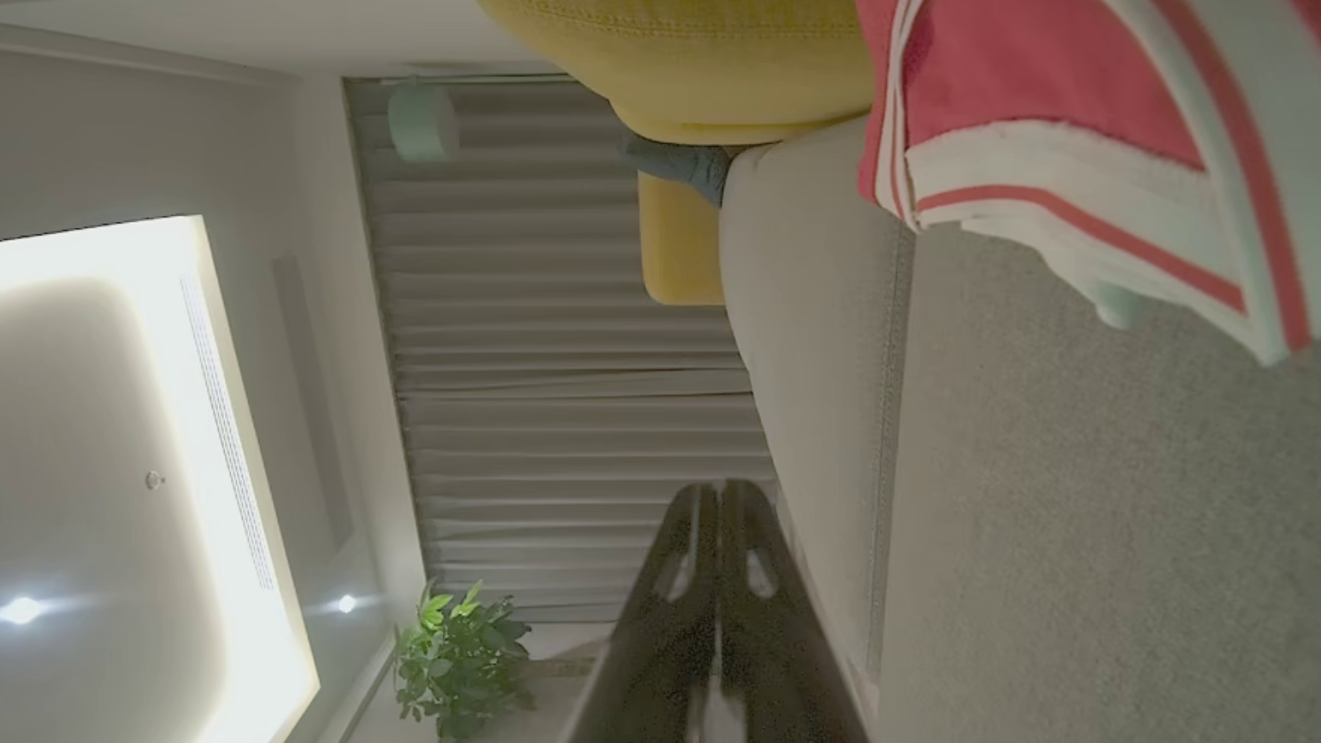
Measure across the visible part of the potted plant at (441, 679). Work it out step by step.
True size ~ 74.5 cm
Edge pixels: (401, 712), (514, 621)
Size in pixels = sqrt((514 - 401)**2 + (712 - 621)**2) = 145 px
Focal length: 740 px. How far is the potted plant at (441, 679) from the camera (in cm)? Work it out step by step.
Depth = focal length * true size / size in pixels = 740 * 74.5 / 145 = 380.2 cm
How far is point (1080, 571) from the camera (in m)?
0.219
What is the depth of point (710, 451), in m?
4.060
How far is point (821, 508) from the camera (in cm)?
78.1
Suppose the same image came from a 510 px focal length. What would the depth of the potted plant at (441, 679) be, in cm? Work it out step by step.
Depth = focal length * true size / size in pixels = 510 * 74.5 / 145 = 262.0 cm
